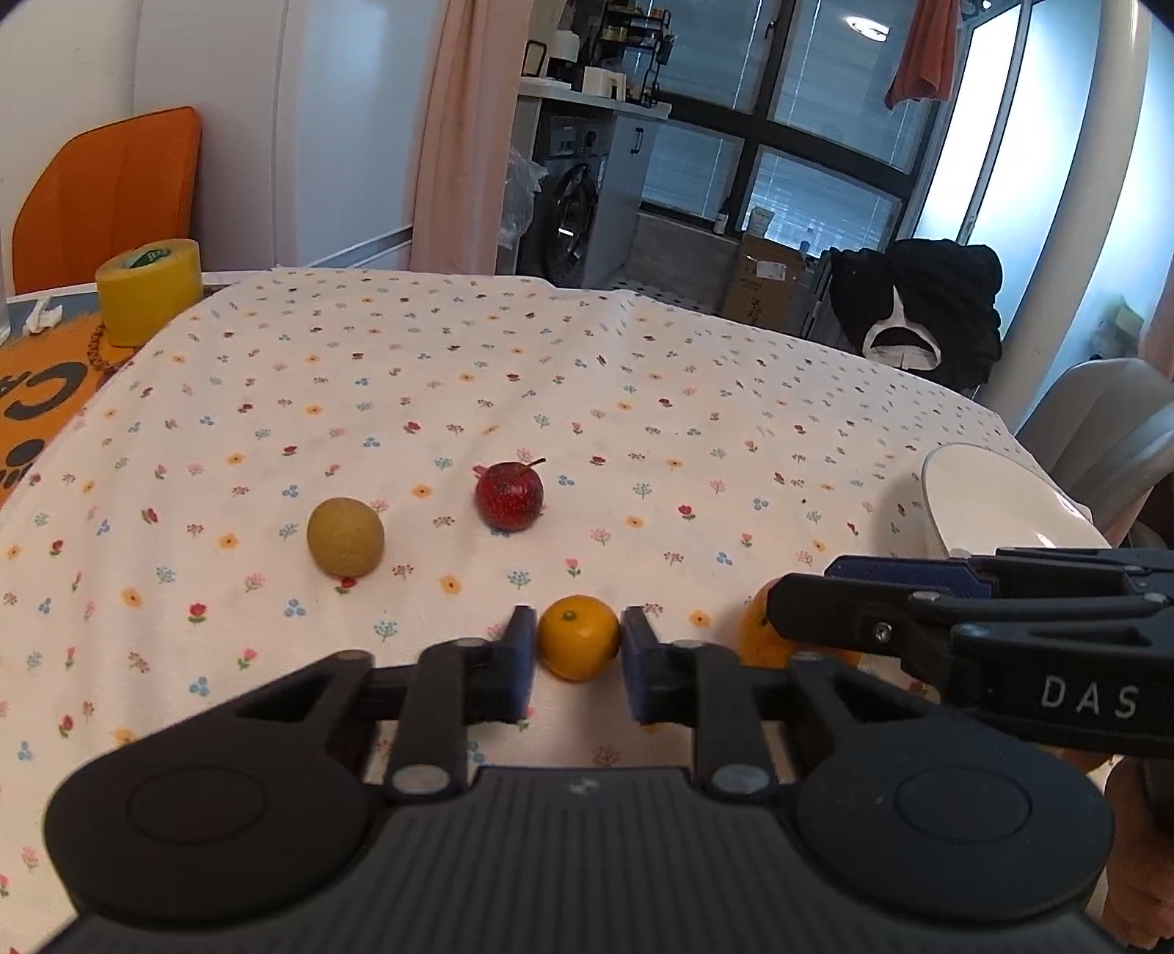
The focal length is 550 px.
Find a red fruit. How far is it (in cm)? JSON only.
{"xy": [507, 494], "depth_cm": 19.5}
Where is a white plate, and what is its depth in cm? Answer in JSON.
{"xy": [984, 501], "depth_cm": 25.6}
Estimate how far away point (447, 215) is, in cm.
98.2
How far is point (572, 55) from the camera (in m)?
1.537
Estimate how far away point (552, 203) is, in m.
1.488
